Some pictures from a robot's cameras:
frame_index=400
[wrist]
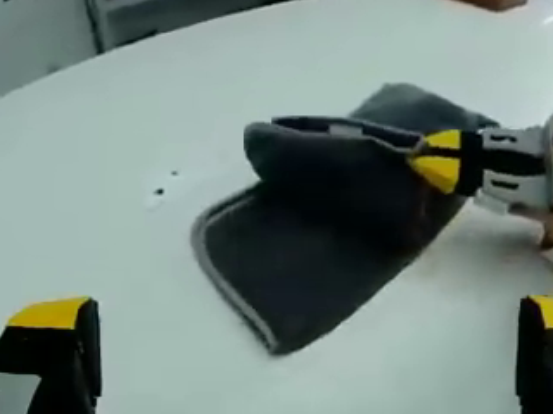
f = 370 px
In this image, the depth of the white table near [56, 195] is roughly 41 cm.
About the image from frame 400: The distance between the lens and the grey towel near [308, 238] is 33 cm.
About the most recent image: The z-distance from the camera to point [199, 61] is 68 cm.
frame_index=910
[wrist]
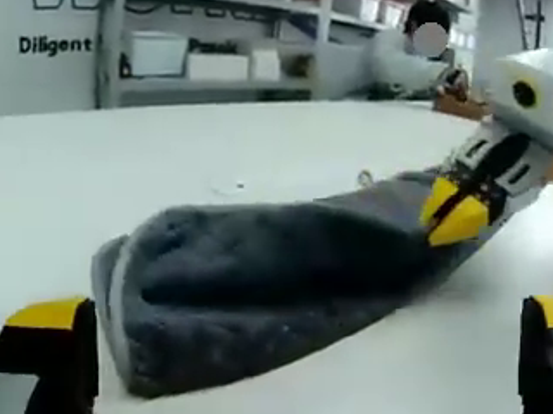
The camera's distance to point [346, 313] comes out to 22 cm.
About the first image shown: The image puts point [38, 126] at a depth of 55 cm.
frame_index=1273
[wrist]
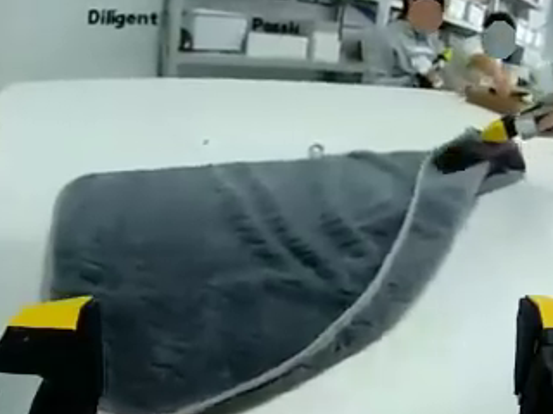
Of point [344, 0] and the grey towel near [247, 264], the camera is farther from point [344, 0].
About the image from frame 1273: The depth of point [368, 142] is 65 cm.
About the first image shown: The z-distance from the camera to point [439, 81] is 55 cm.
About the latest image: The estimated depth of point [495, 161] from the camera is 53 cm.
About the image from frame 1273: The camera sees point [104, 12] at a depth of 212 cm.
